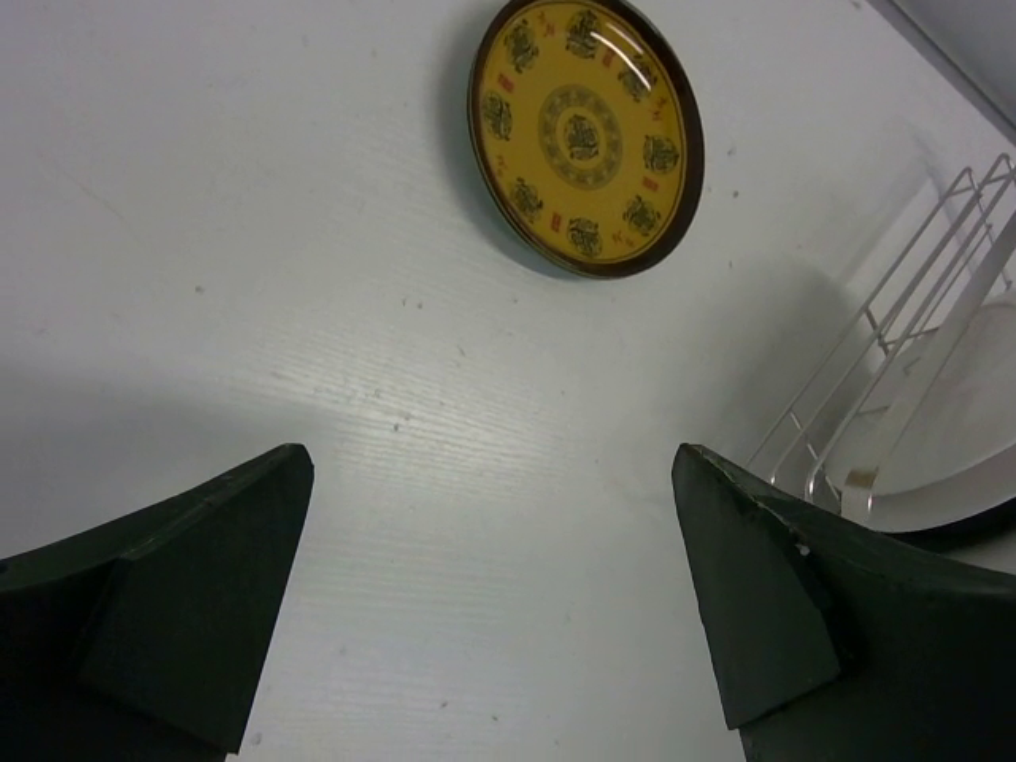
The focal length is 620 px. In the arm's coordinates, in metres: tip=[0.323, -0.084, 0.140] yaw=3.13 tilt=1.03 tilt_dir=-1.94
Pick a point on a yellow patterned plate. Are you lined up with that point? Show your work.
Yellow patterned plate: pixel (583, 111)
Spot straight below the gripper: (342, 440)
Offset right in the image ≈ 0.119 m
Offset up in the image ≈ 0.169 m
Image right, in the arm's axes = (cos(yaw), sin(yaw)) = (cos(3.13), sin(3.13)) = (-1.000, 0.012)
Image up, in the arm's axes = (-sin(yaw), cos(yaw)) = (-0.012, -1.000)
Move = offset right · image right + offset up · image up = 0.119 · (-1.000, 0.012) + 0.169 · (-0.012, -1.000) = (-0.121, -0.168) m
Target = tip + move = (0.323, -0.084) + (-0.121, -0.168) = (0.202, -0.252) m
Distance to move = √((-0.121)² + (-0.168)²) = 0.207 m
Lined up (within 0.02 m)? 0.207 ≥ 0.02, so no
